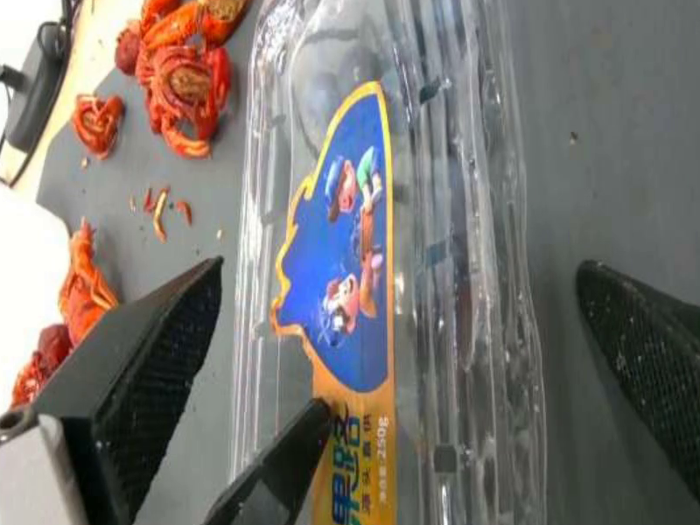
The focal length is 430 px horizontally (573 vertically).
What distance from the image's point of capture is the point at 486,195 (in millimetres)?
135

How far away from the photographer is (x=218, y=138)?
0.263m

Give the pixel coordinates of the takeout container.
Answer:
(395, 226)

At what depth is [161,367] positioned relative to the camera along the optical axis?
0.090 metres

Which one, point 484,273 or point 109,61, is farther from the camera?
point 109,61

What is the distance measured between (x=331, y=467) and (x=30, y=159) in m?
0.622

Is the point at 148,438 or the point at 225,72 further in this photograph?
the point at 225,72

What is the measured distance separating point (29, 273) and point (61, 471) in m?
0.349

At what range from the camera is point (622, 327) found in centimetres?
9.6

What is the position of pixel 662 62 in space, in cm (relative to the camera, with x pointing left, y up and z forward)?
(-8.7, 4.2, 11.4)

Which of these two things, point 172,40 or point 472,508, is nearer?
point 472,508

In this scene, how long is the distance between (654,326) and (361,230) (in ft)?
0.264

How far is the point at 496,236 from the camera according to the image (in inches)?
5.21

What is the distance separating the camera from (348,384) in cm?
13.2

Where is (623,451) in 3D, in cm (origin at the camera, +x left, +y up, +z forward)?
(-6.9, -3.5, 10.5)

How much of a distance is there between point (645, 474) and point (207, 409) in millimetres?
184

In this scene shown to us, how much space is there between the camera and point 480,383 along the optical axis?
12.6cm

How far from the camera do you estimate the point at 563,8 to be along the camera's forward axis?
0.446 feet
